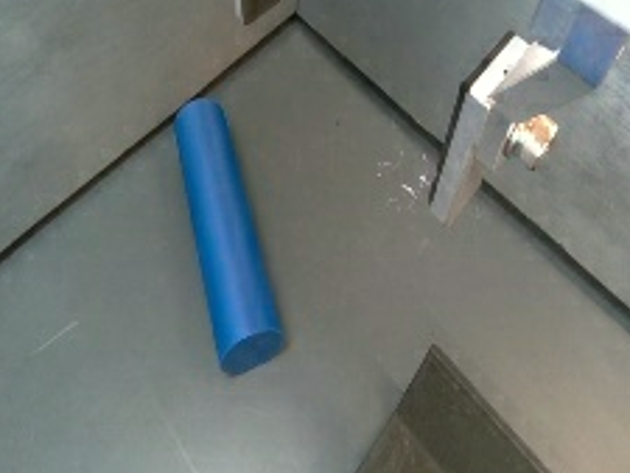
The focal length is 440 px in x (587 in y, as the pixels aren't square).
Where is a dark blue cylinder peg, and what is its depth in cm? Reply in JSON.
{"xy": [225, 236], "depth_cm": 27.9}
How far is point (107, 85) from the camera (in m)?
0.341
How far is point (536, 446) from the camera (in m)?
0.259
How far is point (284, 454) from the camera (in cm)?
25.8
